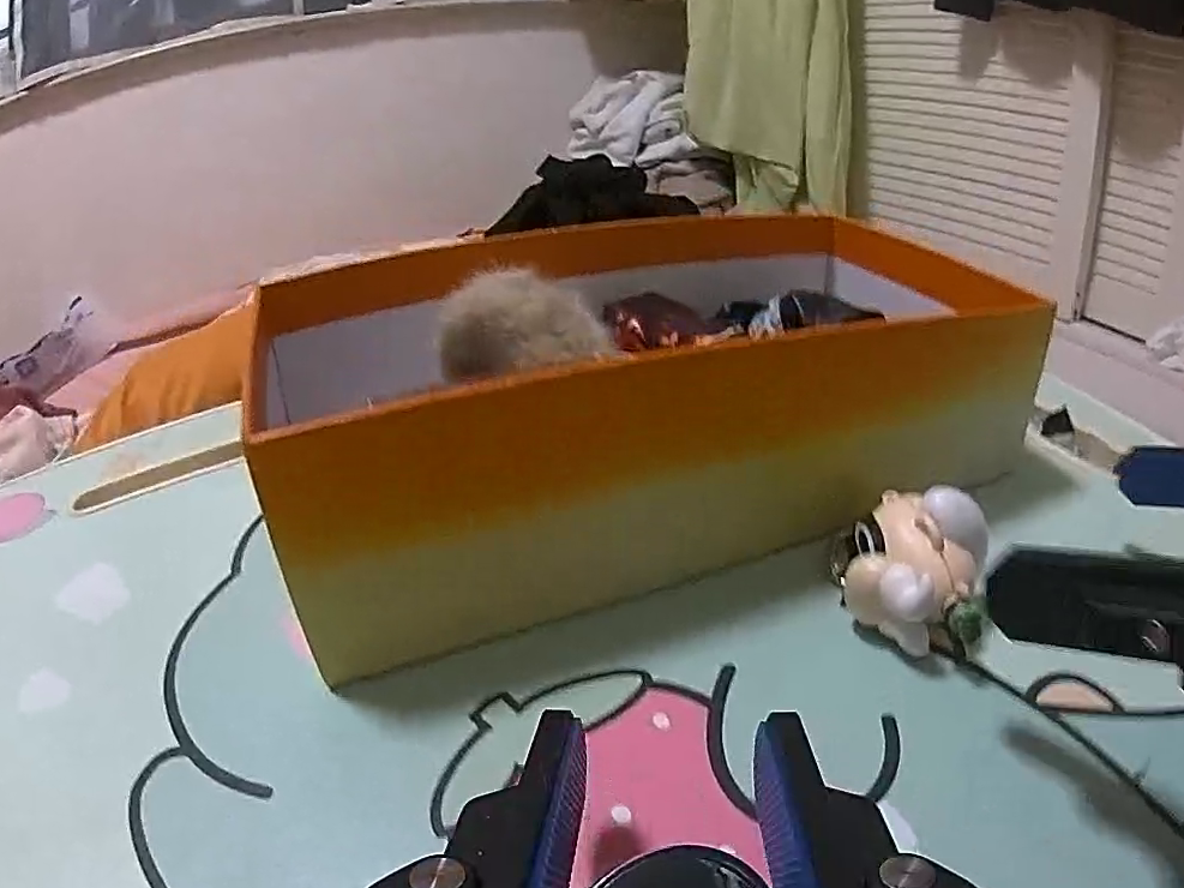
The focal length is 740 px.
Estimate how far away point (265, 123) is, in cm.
107.7
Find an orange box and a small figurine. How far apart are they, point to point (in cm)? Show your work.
Orange box: pixel (437, 516), depth ~ 15.1 cm
Small figurine: pixel (909, 564), depth ~ 17.0 cm
Gap in the image plane ~ 10.7 cm
Depth gap = 17.0 - 15.1 = 1.9 cm
Total distance = sqrt(gap in the image plane**2 + depth gap**2) = sqrt(10.7**2 + 1.9**2) = 10.9 cm
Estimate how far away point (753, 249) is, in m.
0.29
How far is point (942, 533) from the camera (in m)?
0.17
